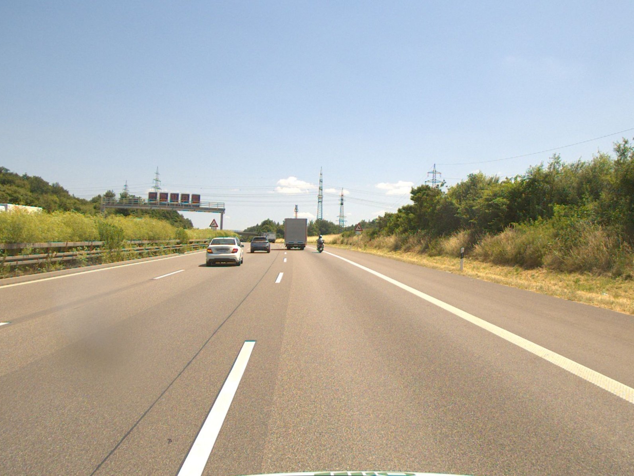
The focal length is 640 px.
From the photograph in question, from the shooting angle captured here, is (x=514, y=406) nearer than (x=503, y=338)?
Yes

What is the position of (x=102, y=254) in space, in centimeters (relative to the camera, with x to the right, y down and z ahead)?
(-1053, 78, 3173)

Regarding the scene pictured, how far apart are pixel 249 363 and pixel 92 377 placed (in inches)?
71.7

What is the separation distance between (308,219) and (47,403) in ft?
220

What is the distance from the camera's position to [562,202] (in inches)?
1319

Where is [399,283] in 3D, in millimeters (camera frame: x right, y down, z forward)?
(2783, 1452, 21452)

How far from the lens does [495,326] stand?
11.0 metres

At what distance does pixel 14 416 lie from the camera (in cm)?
554

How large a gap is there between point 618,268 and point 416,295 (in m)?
7.85

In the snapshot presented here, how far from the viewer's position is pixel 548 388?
656cm

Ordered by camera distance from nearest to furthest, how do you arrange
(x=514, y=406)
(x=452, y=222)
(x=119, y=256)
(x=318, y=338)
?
1. (x=514, y=406)
2. (x=318, y=338)
3. (x=119, y=256)
4. (x=452, y=222)

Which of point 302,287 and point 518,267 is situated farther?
point 518,267

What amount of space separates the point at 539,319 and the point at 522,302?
10.9ft

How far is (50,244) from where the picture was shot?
1033 inches

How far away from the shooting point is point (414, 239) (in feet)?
190

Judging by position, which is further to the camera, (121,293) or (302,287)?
(302,287)

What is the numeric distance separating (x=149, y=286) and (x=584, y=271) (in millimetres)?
14905

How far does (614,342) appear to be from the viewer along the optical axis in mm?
9374

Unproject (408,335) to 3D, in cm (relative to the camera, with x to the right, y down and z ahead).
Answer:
(145, 147, 1013)

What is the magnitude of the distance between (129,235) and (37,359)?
31.6 meters

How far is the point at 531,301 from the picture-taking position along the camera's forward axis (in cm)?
1542

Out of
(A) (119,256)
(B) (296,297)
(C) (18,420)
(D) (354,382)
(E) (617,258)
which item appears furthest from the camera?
(A) (119,256)

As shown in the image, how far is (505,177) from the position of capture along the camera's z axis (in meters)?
40.5
